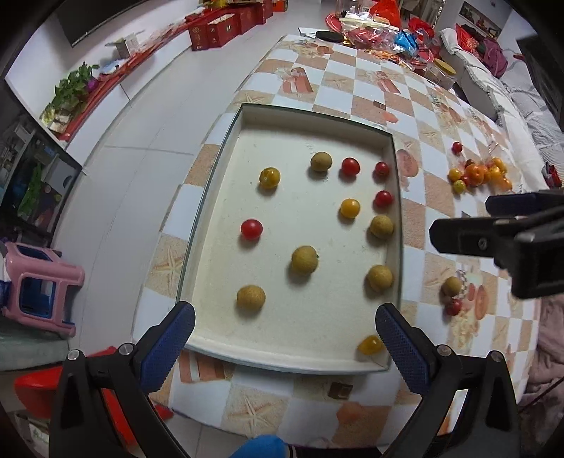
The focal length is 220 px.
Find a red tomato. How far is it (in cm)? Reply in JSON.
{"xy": [251, 228], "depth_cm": 21.1}
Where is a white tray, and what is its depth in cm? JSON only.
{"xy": [310, 326], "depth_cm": 20.5}
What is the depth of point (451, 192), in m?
0.265
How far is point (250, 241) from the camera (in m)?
0.225
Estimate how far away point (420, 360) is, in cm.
6.2
